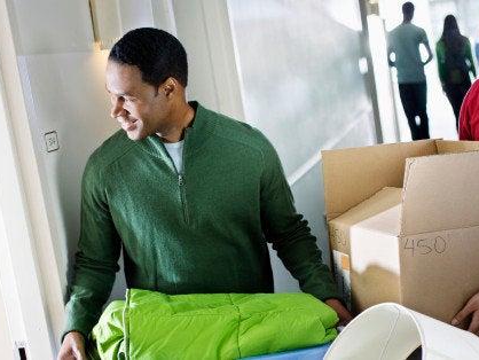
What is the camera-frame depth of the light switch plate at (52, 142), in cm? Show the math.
Opposite edges: (50, 131), (53, 152)
Physical size parallel to the image plane ~ 4.9 cm
Apparent size = sqrt((53 - 50)**2 + (152 - 131)**2) = 21 px
Focal length ~ 790 px
Depth = focal length * physical size / apparent size = 790 * 4.9 / 21 = 184.3 cm
